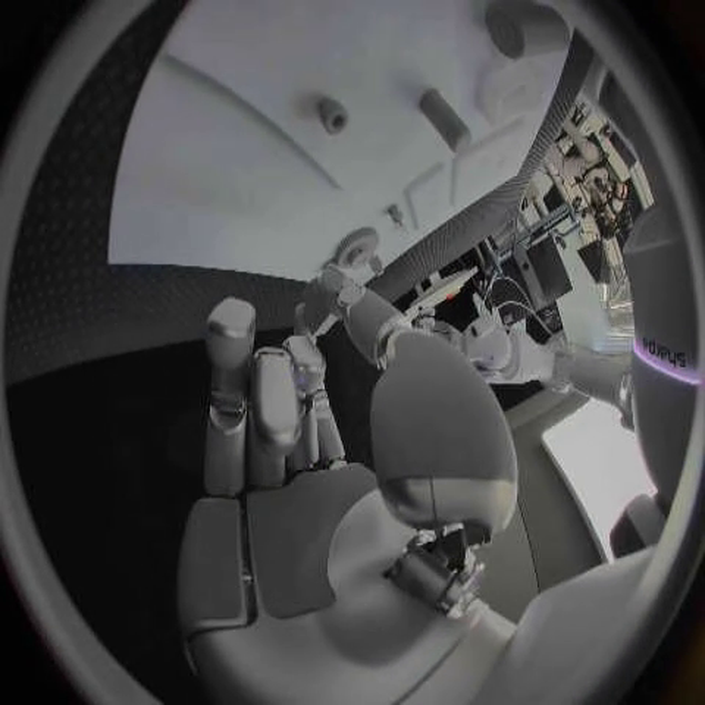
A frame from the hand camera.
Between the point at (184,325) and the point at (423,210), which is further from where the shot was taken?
point at (423,210)

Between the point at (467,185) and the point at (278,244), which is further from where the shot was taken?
point at (467,185)

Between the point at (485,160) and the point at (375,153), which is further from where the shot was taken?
point at (485,160)

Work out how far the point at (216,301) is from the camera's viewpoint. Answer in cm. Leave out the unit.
19.3

